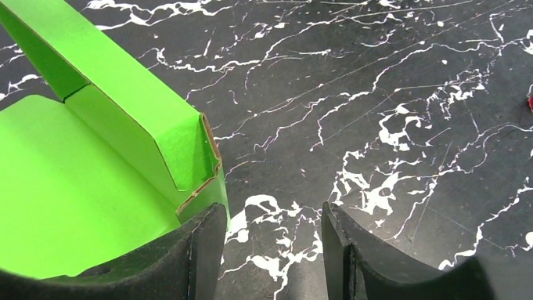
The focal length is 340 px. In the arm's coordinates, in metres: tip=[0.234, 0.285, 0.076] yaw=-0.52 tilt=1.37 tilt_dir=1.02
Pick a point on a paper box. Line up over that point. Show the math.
Paper box: at (89, 170)
Going straight down, the gripper lands at: (264, 248)
Error right in the image ≈ -0.111 m
Error up in the image ≈ 0.046 m
Image right, in the arm's axes = (cos(yaw), sin(yaw)) = (cos(-0.52), sin(-0.52)) = (0.868, -0.497)
Image up, in the arm's axes = (-sin(yaw), cos(yaw)) = (0.497, 0.868)
Move = error right · image right + error up · image up = -0.111 · (0.868, -0.497) + 0.046 · (0.497, 0.868) = (-0.073, 0.095) m
Target = tip + move = (0.234, 0.285) + (-0.073, 0.095) = (0.161, 0.380) m
Distance to move = √((-0.073)² + 0.095²) = 0.120 m
Lined up before moving (within 0.02 m)? 0.120 ≥ 0.02, so no
